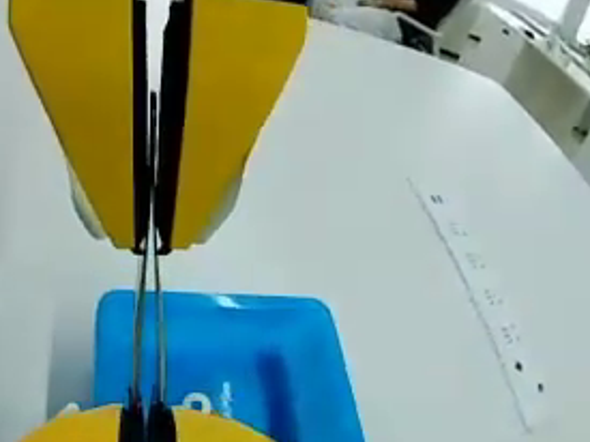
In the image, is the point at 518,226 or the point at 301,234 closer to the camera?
the point at 301,234

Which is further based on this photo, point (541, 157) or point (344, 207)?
point (541, 157)

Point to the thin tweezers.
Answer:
(138, 344)

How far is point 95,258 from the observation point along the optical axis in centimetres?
26.7

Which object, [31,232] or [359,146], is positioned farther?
[359,146]

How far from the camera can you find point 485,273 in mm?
429

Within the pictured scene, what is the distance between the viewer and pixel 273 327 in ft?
0.818

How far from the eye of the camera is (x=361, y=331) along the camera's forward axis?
0.317 metres

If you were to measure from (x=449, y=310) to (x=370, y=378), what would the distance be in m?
0.117

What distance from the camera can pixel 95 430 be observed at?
0.085m

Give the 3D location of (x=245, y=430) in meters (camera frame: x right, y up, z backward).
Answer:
(-0.009, -0.047, -0.094)

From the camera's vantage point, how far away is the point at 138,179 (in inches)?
3.09

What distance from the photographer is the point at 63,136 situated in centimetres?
6.9

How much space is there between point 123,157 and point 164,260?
22.6cm

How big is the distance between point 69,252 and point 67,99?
22.6 cm

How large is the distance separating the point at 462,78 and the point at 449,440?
81.8 centimetres

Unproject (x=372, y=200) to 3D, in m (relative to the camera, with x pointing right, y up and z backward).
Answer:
(0.075, 0.019, -0.435)

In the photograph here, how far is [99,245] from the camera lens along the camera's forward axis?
27.5cm
